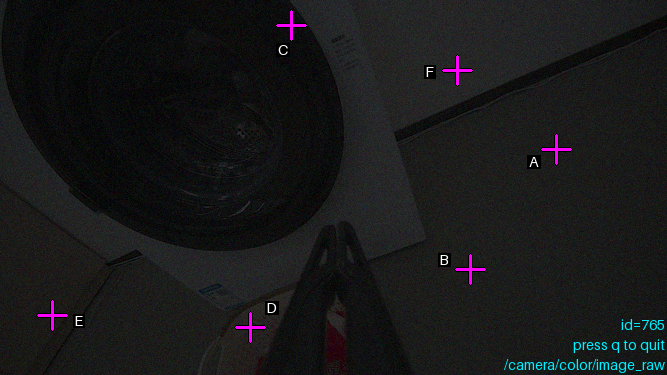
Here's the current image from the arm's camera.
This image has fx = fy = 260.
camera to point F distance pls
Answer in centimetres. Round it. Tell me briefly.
Point F is at a depth of 82 centimetres.
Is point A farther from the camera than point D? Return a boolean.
True
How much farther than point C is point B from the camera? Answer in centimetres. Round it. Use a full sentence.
The depth gap between point C and the farther point B is 20 centimetres.
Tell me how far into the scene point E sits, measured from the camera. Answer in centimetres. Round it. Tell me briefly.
Point E is at a depth of 100 centimetres.
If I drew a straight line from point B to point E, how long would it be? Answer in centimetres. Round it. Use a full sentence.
Between point B and point E, the distance is 159 centimetres.
